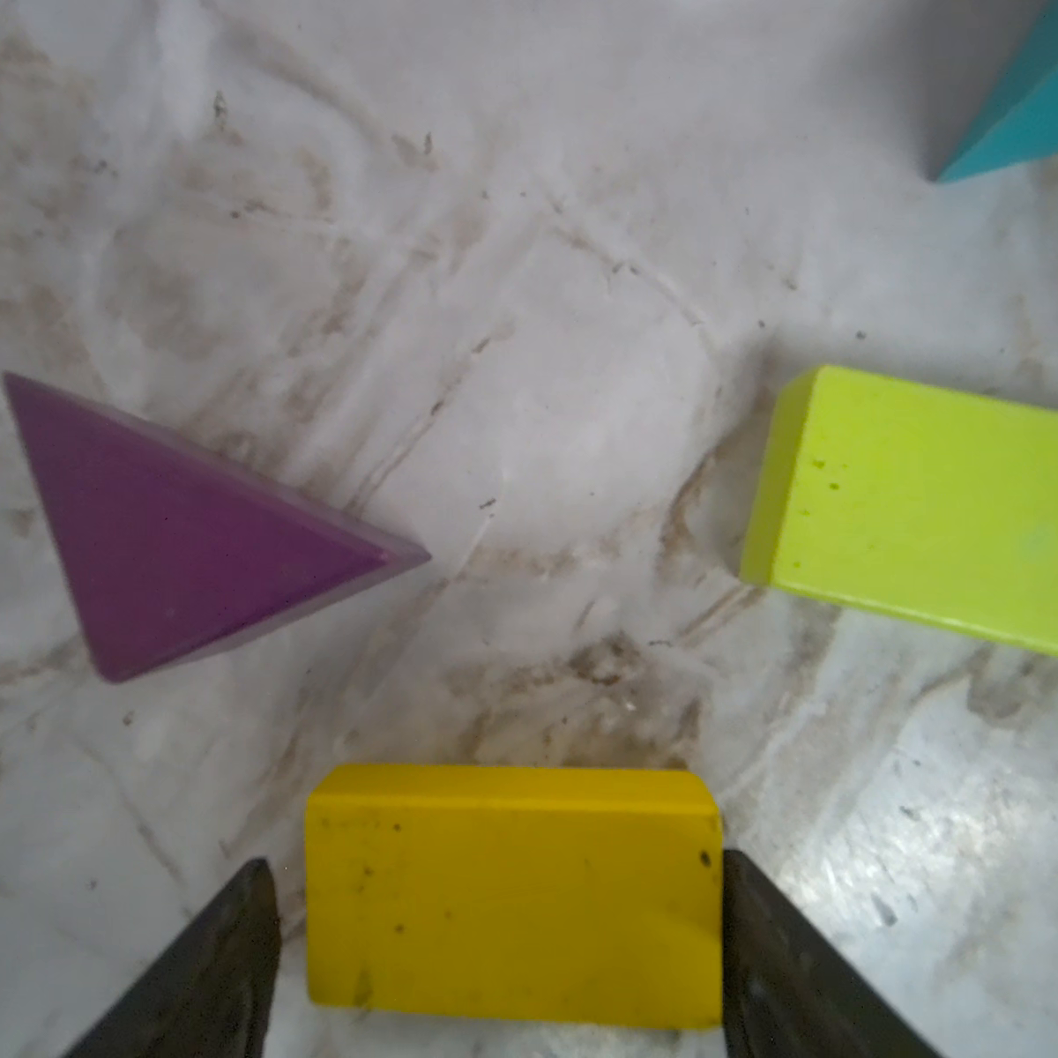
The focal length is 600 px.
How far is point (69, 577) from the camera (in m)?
0.077
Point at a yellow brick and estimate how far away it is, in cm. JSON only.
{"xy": [502, 890], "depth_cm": 8.3}
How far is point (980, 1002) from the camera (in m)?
0.092
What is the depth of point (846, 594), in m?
0.080
